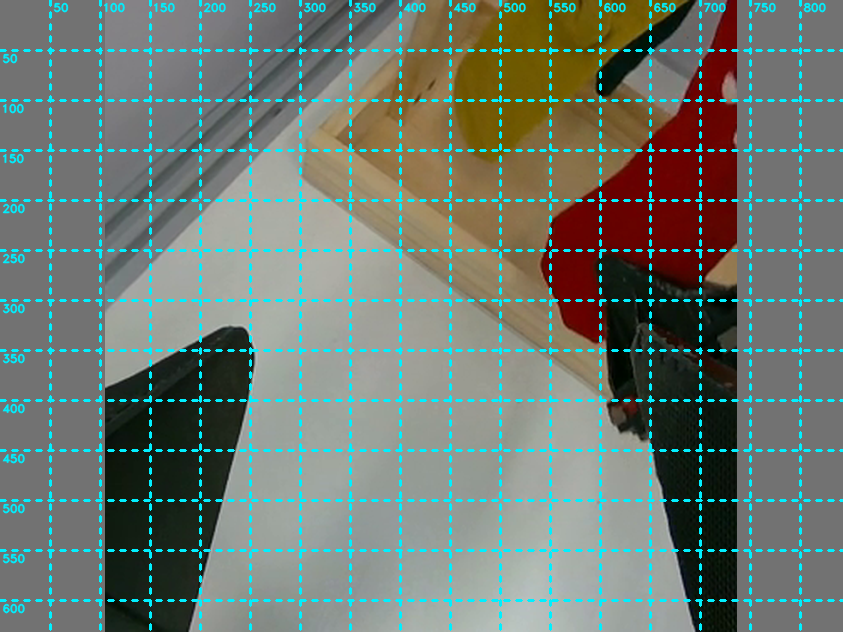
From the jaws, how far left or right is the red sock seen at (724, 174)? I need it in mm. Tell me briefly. About 114mm to the right, I think.
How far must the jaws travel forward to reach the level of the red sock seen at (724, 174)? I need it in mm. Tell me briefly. 111mm more.
